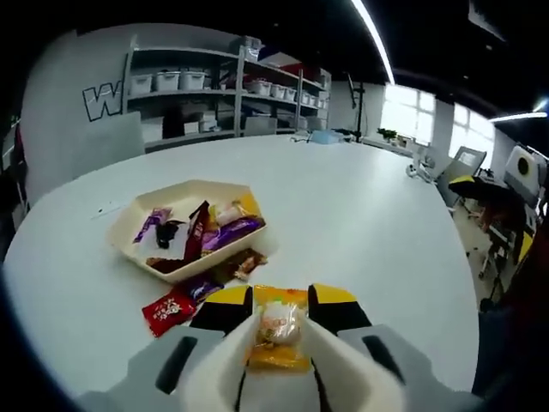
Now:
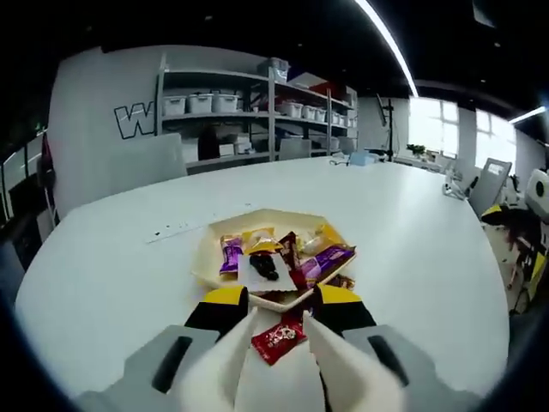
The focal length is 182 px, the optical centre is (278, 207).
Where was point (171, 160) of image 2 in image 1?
[130, 140]
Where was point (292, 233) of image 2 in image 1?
[205, 203]
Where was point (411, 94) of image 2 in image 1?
[387, 81]
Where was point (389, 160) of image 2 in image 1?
[357, 141]
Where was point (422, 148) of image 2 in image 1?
[393, 133]
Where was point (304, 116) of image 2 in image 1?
[273, 94]
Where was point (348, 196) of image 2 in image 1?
[296, 170]
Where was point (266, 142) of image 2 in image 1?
[232, 120]
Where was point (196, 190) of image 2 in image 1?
[146, 168]
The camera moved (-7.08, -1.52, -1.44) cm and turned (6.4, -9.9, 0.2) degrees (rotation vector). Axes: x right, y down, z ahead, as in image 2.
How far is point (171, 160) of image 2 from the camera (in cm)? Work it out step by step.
Match in image 1: (130, 140)
Lens distortion: too large to triangulate
Estimated depth ≈ 82.6 cm
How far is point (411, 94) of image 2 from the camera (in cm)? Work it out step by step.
Match in image 1: (387, 81)
Lens distortion: too large to triangulate
Estimated depth ≈ 346.5 cm
